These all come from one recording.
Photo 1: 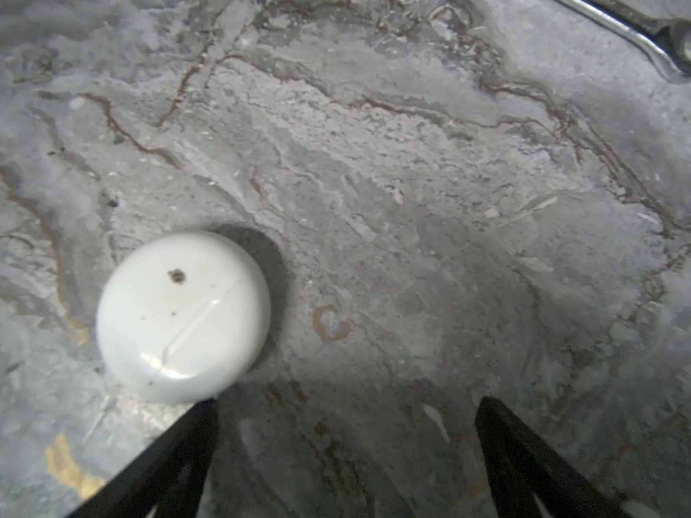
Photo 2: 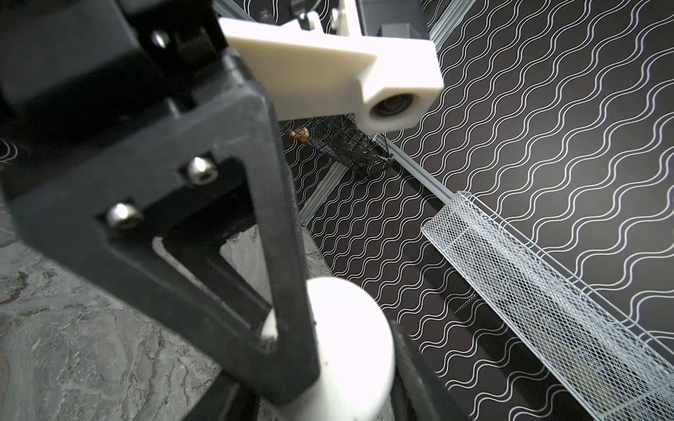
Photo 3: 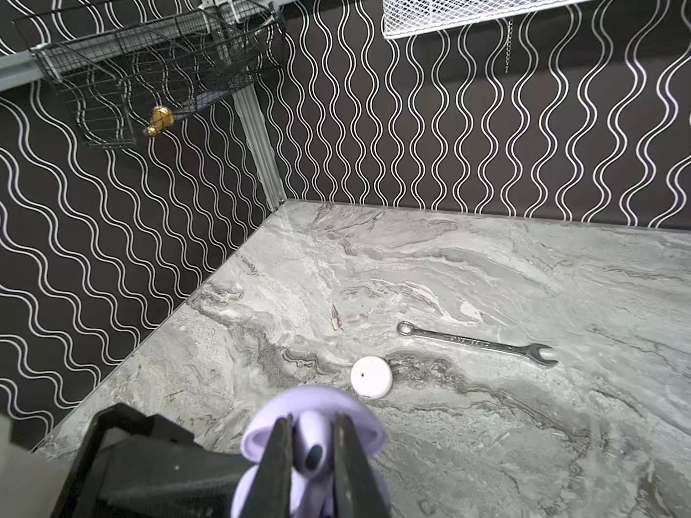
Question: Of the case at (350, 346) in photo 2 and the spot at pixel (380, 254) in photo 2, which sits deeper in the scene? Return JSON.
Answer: {"result": "spot at pixel (380, 254) in photo 2"}

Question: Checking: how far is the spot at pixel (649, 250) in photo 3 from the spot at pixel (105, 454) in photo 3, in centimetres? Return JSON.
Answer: {"result_cm": 64.3}

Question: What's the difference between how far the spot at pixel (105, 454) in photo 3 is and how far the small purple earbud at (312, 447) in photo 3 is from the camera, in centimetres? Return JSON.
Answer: {"result_cm": 2.8}

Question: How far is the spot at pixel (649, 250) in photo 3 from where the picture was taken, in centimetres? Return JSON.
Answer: {"result_cm": 50.1}

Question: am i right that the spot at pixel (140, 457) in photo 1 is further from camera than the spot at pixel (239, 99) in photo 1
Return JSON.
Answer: {"result": false}

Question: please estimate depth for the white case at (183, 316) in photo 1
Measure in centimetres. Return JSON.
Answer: {"result_cm": 8.7}

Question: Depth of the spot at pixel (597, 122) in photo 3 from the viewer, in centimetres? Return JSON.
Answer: {"result_cm": 51.6}

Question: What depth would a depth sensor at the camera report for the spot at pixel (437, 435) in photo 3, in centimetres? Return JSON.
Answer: {"result_cm": 35.5}

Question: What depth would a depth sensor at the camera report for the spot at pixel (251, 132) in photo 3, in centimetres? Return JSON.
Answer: {"result_cm": 75.3}

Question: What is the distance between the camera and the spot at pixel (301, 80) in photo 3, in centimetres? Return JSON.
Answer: {"result_cm": 66.9}

